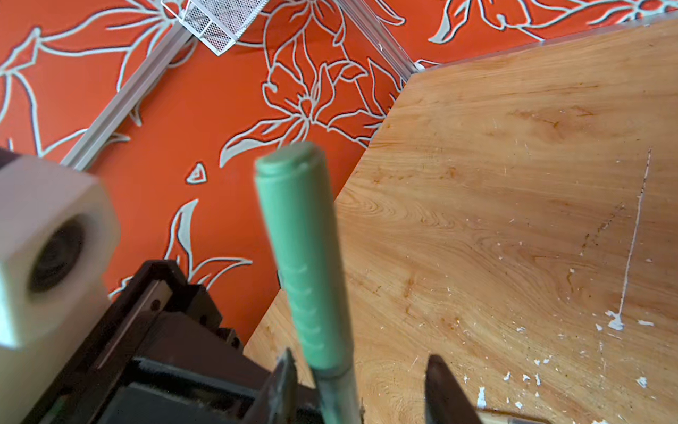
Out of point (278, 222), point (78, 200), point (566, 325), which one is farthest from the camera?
point (566, 325)

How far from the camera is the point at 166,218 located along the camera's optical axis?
69.4cm

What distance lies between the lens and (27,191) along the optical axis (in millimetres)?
89

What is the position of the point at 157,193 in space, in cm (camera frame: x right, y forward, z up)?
(-33.2, 68.0, 3.7)

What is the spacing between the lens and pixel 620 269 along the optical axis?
0.32 meters

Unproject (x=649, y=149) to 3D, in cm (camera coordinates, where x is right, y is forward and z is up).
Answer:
(32.3, 34.8, 6.2)

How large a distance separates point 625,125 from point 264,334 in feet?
2.16

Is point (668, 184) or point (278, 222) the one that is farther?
point (668, 184)

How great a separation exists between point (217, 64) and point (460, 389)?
725mm

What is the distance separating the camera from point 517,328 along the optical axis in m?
0.37

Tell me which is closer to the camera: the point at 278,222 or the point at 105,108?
the point at 278,222

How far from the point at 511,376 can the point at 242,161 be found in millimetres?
585

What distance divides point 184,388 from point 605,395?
32.0 centimetres

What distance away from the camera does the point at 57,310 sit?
0.10 meters

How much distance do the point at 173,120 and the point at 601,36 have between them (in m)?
0.71

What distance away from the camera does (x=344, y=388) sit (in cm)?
10.1

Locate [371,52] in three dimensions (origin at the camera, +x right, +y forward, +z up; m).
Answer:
(0.079, 0.833, 0.366)

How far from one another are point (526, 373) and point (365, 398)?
0.21 meters

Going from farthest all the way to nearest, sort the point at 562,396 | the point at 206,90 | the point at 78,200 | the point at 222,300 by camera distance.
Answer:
the point at 222,300
the point at 206,90
the point at 562,396
the point at 78,200

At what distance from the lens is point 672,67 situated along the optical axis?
36.8 cm

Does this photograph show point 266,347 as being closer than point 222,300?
Yes

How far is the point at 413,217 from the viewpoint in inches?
22.73

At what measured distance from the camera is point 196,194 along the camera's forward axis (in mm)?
710
